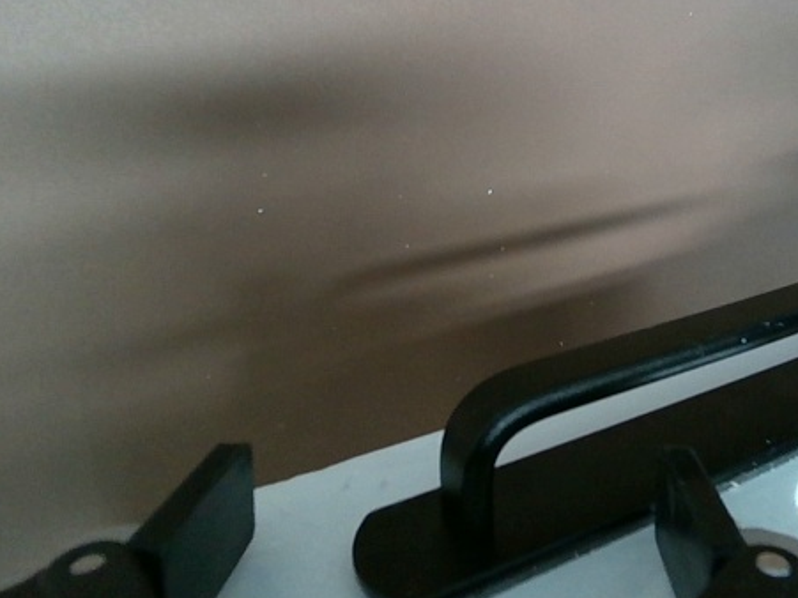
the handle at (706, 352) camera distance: 16 centimetres.
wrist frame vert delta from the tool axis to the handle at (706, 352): Up: 3 centimetres.
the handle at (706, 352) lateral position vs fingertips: Right: 6 centimetres.
